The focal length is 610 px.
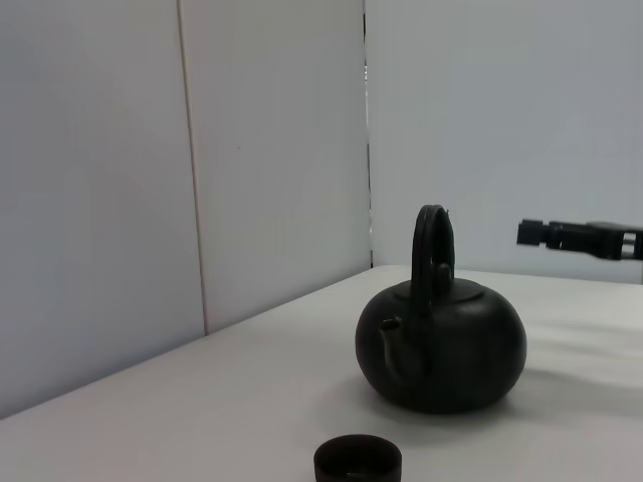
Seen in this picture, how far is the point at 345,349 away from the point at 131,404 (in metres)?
0.21

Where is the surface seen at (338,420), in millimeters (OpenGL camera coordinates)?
(18, -135, -466)

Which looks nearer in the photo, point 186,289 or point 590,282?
point 186,289

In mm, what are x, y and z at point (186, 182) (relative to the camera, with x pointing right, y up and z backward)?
(-137, 66, -655)

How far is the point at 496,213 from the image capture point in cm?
89.9

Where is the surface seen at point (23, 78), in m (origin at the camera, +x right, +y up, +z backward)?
(-0.235, 0.133, -0.498)

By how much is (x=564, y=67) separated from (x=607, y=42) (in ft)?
0.19

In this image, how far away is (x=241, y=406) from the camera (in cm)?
50.2

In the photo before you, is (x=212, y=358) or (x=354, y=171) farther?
(x=354, y=171)

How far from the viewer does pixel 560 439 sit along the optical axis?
0.42m

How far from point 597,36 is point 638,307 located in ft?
1.13

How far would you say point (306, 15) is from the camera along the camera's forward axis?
81.5 centimetres

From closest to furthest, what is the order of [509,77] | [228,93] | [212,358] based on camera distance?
[212,358] → [228,93] → [509,77]

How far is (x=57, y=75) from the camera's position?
1.715ft

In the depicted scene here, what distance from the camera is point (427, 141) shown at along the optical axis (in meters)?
0.93

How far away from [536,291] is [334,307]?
0.27m

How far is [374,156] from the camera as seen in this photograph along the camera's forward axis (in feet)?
3.22

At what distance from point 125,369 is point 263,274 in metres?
0.23

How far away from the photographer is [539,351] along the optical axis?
1.919 ft

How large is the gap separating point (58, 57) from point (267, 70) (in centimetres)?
28.6

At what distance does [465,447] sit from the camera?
415mm

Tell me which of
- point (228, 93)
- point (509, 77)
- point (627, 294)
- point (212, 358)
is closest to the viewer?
point (212, 358)

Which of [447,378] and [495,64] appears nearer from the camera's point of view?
[447,378]
